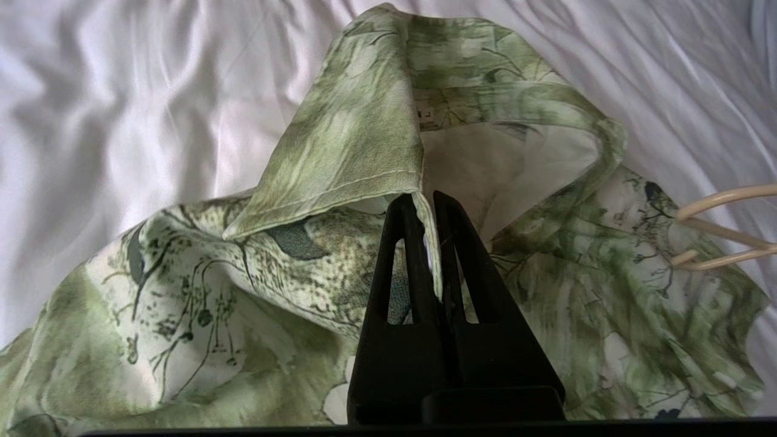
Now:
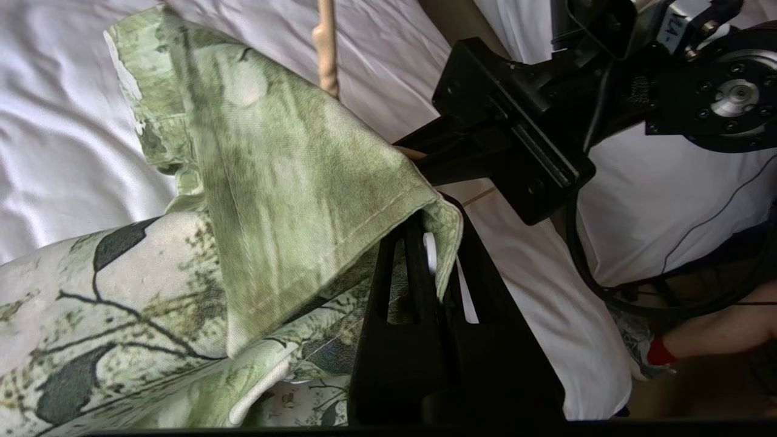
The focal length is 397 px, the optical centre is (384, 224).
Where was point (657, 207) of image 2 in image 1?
out of view
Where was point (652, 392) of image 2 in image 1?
out of view
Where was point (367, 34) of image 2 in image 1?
[693, 37]
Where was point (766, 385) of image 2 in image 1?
out of view
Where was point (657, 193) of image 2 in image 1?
out of view
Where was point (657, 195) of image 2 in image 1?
out of view
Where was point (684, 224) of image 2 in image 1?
out of view
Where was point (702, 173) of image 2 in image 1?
out of view
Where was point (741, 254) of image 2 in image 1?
out of view
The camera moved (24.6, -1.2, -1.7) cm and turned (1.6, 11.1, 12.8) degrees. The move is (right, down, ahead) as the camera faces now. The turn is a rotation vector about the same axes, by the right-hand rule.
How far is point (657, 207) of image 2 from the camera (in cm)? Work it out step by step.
Same point in image 1: out of view, so can't triangulate
Depth ≈ 92.9 cm
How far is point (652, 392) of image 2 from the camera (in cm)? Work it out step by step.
Same point in image 1: out of view, so can't triangulate
Depth ≈ 117.8 cm
